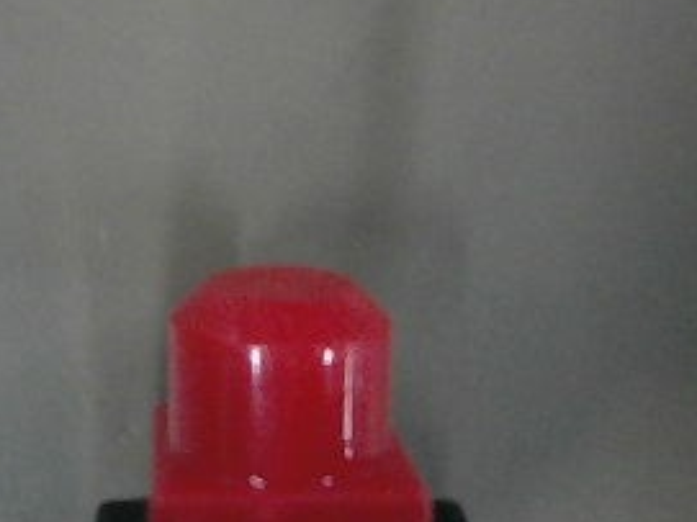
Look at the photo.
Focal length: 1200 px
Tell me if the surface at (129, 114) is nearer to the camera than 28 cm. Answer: yes
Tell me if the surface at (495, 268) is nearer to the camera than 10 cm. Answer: no
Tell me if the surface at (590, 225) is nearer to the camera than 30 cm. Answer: yes
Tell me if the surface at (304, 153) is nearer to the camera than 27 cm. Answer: yes
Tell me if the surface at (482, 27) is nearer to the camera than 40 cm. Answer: yes
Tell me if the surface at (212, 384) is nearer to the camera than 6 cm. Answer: no
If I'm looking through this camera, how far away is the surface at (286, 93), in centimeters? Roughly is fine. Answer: About 16 cm from the camera.
